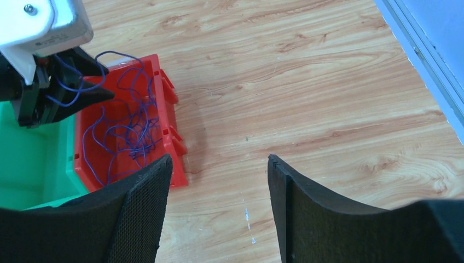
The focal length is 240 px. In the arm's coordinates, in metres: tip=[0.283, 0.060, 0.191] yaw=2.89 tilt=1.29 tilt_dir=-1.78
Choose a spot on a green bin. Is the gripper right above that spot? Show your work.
Green bin: pixel (41, 183)
Going straight down, the gripper lands at: (246, 199)
Offset right in the image: about -0.311 m
Offset up in the image: about 0.026 m
Image right, in the arm's axes = (cos(yaw), sin(yaw)) = (cos(2.89), sin(2.89)) = (-0.969, 0.249)
Image up, in the arm's axes = (-sin(yaw), cos(yaw)) = (-0.249, -0.969)
Move = offset right * image right + offset up * image up = -0.311 * (-0.969, 0.249) + 0.026 * (-0.249, -0.969) = (0.295, -0.103) m
New position = tip + move = (0.283, 0.060) + (0.295, -0.103) = (0.578, -0.043) m
Length of the move = sqrt(0.295^2 + (-0.103)^2) = 0.312 m
Lined up (within 0.02 m)? 0.312 >= 0.02, so no
